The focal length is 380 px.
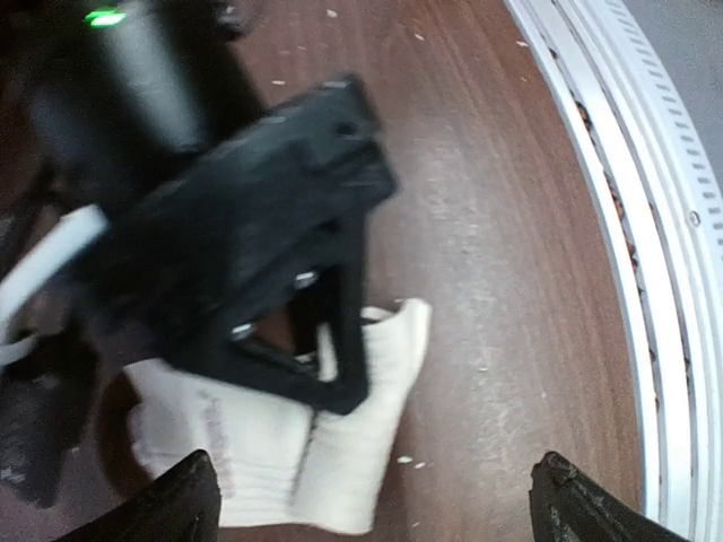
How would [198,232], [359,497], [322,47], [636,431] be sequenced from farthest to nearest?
[322,47], [636,431], [359,497], [198,232]

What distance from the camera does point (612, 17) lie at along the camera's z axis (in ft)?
0.695

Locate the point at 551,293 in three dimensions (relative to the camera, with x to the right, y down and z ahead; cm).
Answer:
(8.6, 0.5, 16.8)

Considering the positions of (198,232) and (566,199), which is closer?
(198,232)

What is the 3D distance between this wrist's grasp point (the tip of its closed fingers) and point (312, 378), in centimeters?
3.9

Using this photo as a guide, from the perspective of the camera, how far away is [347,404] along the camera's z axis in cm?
13.1

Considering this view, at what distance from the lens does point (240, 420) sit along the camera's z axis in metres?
0.141

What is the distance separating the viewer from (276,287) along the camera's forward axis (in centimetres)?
8.8

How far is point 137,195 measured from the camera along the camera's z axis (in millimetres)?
65

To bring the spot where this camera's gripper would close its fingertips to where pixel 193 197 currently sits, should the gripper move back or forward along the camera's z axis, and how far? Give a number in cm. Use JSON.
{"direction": "back", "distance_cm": 3.1}

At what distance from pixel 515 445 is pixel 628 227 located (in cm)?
13.2

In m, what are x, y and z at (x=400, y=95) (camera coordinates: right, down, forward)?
(0.015, -0.097, 0.182)

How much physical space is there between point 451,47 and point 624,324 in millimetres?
182

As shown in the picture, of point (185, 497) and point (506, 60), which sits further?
point (506, 60)

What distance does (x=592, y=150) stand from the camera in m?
0.185

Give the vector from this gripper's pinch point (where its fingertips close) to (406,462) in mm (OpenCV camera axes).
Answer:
(14, 24, 56)

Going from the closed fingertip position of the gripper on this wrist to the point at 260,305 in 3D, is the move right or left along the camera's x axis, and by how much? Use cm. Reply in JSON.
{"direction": "left", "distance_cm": 2.7}

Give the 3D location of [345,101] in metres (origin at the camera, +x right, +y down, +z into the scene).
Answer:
(-0.005, -0.033, 0.064)

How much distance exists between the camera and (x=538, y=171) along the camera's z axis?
0.179m

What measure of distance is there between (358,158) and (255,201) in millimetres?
22

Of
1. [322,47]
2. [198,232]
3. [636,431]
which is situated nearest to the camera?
[198,232]

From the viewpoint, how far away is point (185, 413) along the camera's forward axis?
5.59 inches

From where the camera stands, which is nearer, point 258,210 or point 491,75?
point 258,210

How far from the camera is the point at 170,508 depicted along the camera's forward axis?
6.8 centimetres

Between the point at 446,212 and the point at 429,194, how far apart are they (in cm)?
1.2

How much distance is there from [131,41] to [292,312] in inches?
4.39

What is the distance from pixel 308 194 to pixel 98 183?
0.146 ft
